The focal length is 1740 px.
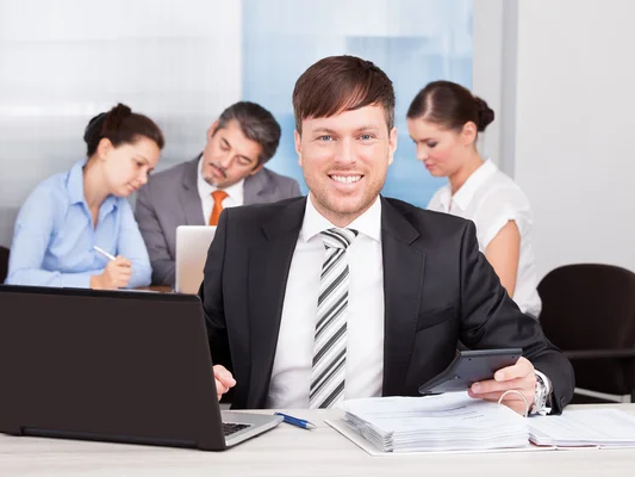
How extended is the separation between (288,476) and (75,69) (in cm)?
618

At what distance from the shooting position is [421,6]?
9.19 metres

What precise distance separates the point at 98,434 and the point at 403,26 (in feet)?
20.6

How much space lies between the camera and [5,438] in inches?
129

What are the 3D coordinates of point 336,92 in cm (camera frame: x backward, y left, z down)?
(-399, -4, -33)

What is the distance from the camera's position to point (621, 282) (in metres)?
6.76

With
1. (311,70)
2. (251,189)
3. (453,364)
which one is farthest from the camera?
(251,189)

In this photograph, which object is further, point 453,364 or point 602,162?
point 602,162

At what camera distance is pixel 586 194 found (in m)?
8.93

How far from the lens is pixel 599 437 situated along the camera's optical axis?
325cm

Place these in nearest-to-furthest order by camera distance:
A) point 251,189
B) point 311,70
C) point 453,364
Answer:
1. point 453,364
2. point 311,70
3. point 251,189

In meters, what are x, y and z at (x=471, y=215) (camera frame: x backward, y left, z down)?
(-7.01, -0.62, -0.09)

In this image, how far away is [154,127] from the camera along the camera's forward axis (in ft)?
26.2

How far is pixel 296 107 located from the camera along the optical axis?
4.13 metres

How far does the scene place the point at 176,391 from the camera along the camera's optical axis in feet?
9.84

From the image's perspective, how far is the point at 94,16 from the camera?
878 cm

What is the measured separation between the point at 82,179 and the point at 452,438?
4810mm

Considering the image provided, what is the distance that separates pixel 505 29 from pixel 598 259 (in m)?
1.30

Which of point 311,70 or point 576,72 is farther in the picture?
point 576,72

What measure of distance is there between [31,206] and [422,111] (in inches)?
67.7

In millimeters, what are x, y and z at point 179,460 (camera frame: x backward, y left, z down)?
(-2966, 235, 378)

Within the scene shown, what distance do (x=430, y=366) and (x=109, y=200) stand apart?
4063 mm
